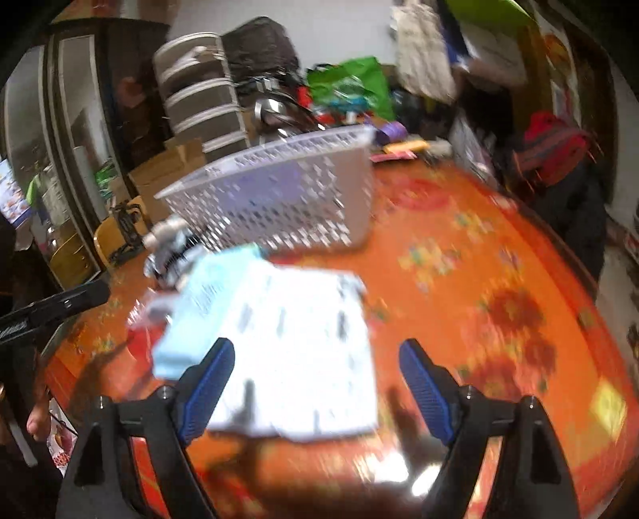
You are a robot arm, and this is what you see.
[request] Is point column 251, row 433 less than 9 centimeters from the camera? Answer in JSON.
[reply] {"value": false}
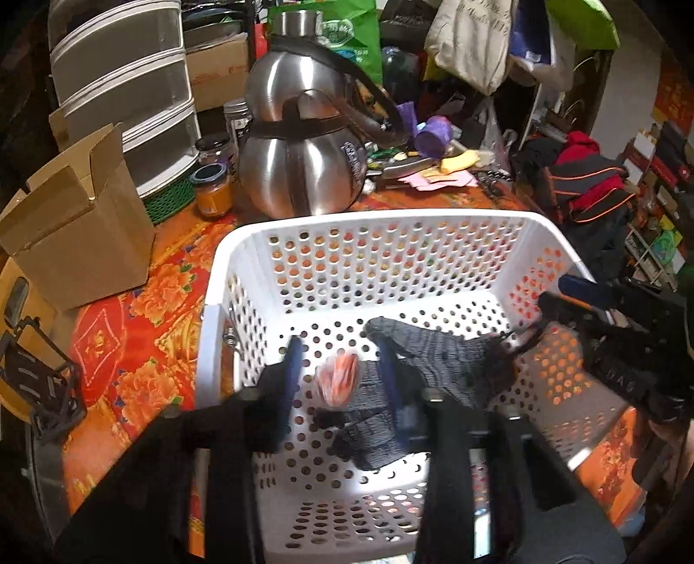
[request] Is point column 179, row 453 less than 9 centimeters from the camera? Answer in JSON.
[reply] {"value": true}
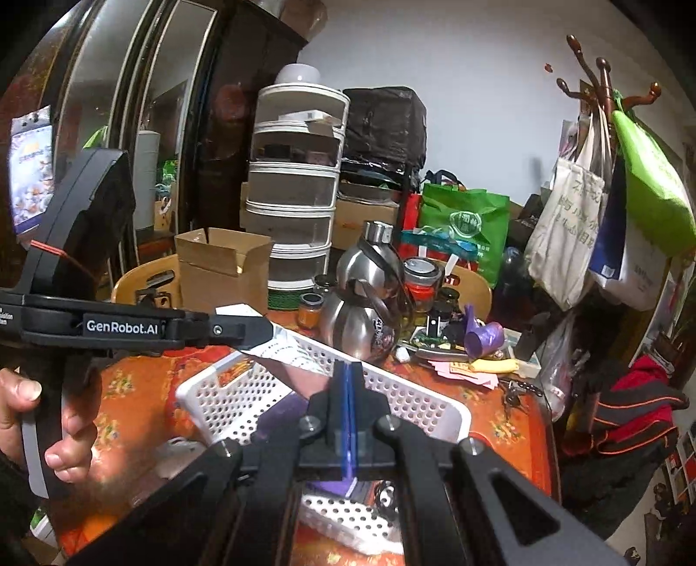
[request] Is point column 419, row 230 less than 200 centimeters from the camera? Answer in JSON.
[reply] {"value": true}
